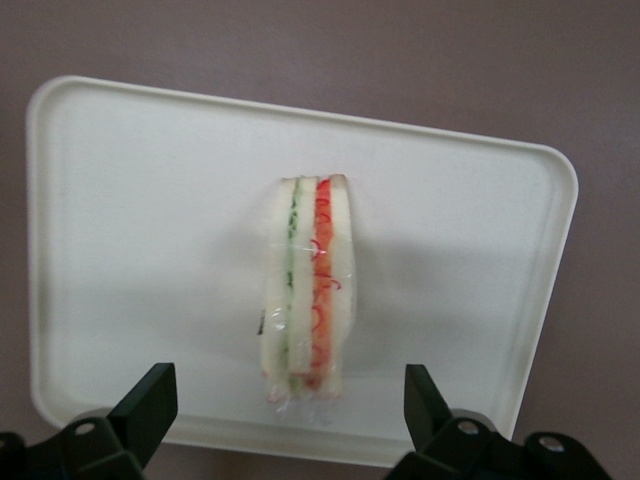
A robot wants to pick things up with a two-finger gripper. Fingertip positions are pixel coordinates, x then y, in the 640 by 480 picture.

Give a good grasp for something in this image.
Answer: [[250, 331], [366, 326]]

